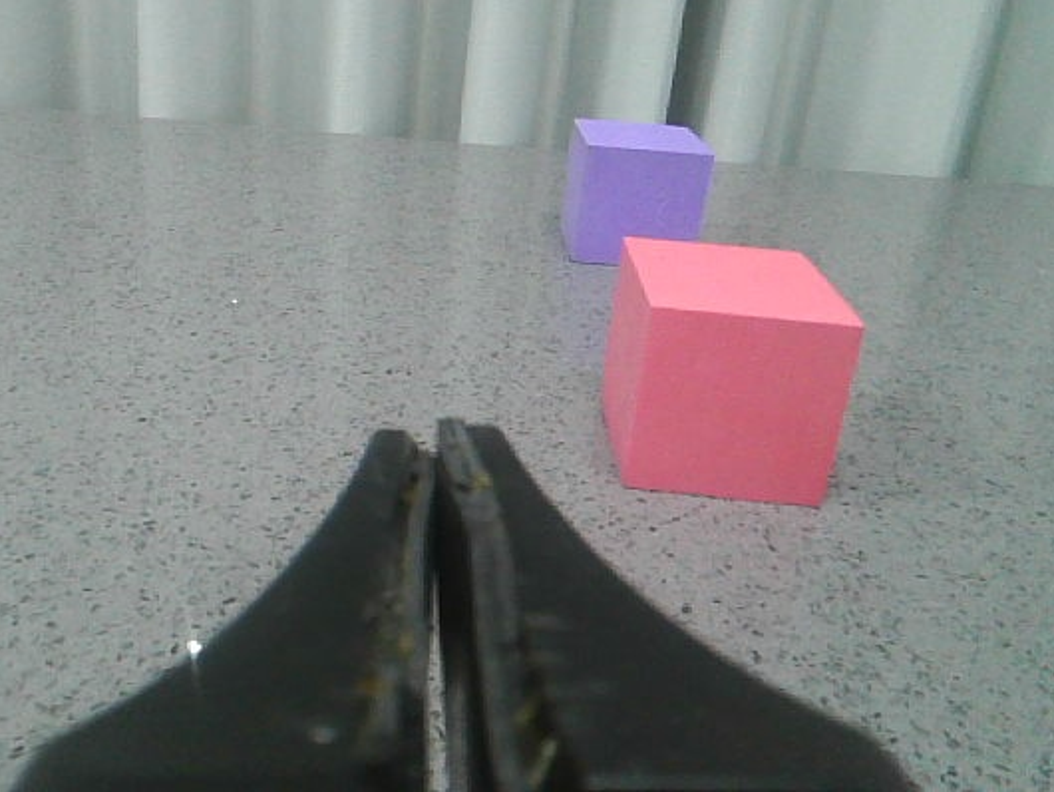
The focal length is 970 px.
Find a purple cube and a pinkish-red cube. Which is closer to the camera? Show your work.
Purple cube: at (639, 176), depth ≈ 46.6 cm
Pinkish-red cube: at (732, 345), depth ≈ 27.6 cm
Comparison: 27.6 < 46.6
Answer: pinkish-red cube
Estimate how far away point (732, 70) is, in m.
0.692
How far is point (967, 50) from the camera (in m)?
0.674
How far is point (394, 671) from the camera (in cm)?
6.7
